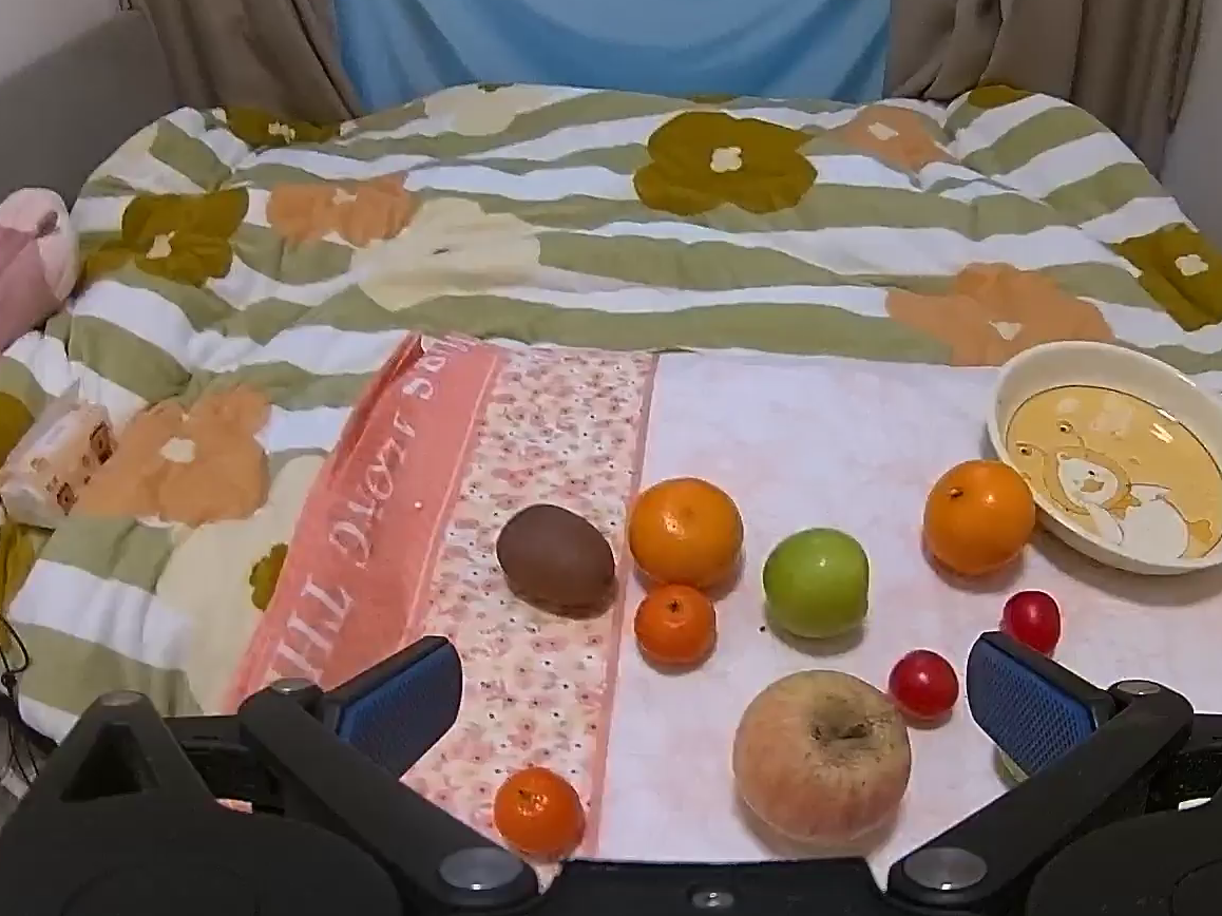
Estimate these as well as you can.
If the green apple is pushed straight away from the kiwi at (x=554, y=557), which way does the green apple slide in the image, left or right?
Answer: Right.
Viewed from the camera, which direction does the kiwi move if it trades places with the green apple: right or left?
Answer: Right.
